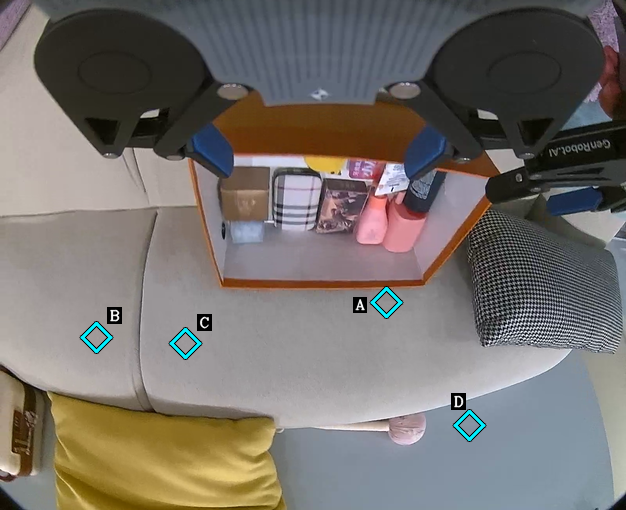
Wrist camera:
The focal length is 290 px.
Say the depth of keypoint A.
That's 15.2 inches.

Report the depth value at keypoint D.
Around 17.0 inches.

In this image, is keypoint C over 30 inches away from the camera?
nope

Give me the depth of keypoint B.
Roughly 12.3 inches.

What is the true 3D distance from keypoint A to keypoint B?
It comes to 16.3 inches.

